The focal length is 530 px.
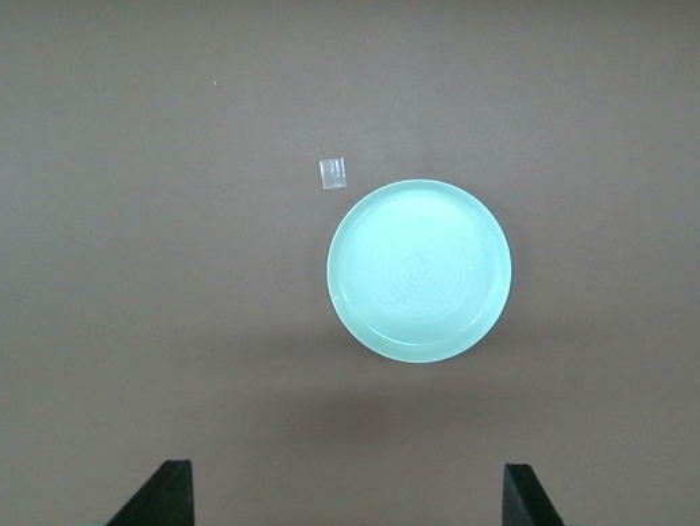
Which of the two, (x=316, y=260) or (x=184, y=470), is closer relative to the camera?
(x=184, y=470)

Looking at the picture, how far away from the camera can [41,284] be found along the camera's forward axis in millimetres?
570

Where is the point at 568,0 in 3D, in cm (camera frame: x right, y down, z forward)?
(21.9, -26.2, 51.5)

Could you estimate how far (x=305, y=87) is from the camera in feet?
1.769

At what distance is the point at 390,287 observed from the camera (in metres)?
0.542

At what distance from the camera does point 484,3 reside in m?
0.521

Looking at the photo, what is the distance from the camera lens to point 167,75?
54.8 centimetres

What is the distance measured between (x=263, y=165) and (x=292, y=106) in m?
0.066

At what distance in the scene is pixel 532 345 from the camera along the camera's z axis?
1.767 ft

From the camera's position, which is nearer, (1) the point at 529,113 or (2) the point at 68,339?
(1) the point at 529,113

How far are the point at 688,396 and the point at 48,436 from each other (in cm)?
68.6

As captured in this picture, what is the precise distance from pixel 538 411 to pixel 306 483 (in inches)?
10.25

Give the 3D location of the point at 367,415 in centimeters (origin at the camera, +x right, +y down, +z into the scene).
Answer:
(1.9, 16.2, 55.5)

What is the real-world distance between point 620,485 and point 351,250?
15.10 inches

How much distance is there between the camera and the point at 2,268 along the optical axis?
1.876 feet

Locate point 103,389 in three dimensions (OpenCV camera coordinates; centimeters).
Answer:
(-26.1, 13.5, 57.3)

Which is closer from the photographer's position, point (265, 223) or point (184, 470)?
point (184, 470)

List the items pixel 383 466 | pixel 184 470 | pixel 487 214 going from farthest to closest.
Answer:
pixel 383 466
pixel 487 214
pixel 184 470

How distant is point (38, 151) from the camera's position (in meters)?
0.562

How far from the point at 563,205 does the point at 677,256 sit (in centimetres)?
13.1

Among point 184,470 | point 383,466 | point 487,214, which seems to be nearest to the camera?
point 184,470

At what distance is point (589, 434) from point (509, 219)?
0.803 feet

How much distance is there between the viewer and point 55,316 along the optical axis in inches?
22.49
